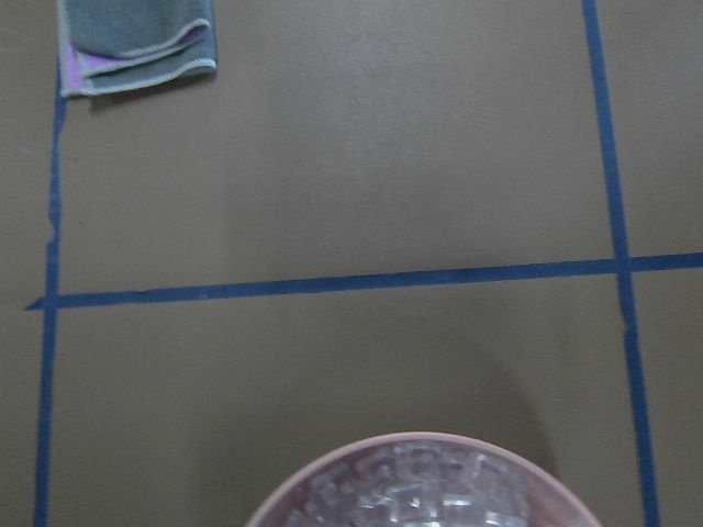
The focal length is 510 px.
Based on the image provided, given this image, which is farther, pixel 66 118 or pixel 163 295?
pixel 66 118

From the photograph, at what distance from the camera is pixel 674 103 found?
0.362 meters

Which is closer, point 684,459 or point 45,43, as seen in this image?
point 684,459

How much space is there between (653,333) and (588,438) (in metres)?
0.083

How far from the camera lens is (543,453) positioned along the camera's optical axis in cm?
33.2

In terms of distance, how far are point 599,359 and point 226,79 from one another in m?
0.334

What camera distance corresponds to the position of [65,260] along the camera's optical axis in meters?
0.371

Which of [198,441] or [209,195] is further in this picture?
[209,195]

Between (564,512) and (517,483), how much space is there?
0.029m

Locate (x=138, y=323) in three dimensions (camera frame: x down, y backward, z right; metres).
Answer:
(0.044, -0.361, -0.152)

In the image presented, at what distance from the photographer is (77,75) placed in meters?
0.392

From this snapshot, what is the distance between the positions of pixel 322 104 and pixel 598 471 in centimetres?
31.5

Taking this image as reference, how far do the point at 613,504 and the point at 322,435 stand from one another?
19.3 centimetres

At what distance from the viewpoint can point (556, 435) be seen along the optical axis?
0.333 metres

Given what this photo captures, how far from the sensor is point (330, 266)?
14.13 inches

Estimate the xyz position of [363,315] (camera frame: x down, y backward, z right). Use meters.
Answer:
(0.037, -0.352, 0.007)

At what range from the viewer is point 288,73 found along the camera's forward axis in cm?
38.4

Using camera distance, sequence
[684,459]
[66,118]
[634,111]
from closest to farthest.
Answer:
[684,459] → [634,111] → [66,118]

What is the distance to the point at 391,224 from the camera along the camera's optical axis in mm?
361

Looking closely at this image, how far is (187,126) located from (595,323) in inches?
12.78

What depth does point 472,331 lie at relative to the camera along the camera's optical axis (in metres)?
0.347

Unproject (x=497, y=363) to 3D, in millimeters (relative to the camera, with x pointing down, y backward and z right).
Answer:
(69, -342, 97)

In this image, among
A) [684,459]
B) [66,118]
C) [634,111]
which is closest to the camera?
[684,459]
